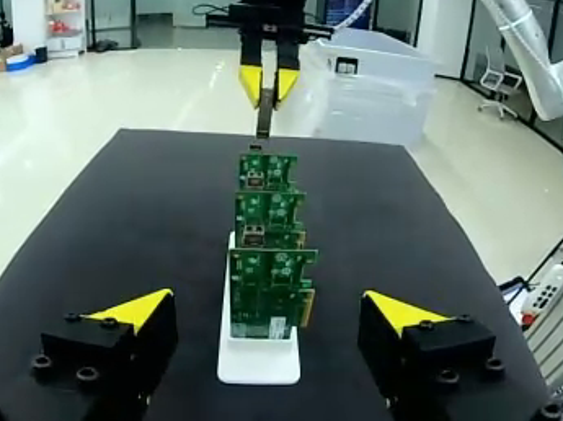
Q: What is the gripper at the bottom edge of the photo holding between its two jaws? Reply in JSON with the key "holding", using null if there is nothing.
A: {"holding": null}
Q: In this picture, how far from the camera is the slim dark optical module near (265, 113)?
A: Approx. 1.1 feet
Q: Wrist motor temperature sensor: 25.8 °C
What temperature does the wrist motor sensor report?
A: The wrist motor sensor reports 25.8 °C.
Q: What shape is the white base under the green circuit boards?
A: It is a long rectangle with rounded corners.
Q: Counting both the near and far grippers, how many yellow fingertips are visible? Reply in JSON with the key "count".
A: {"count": 4}
Q: Please compute the straight-line distance between the slim dark optical module near (265, 113) and point (421, 147).
A: Approx. 9.0 feet
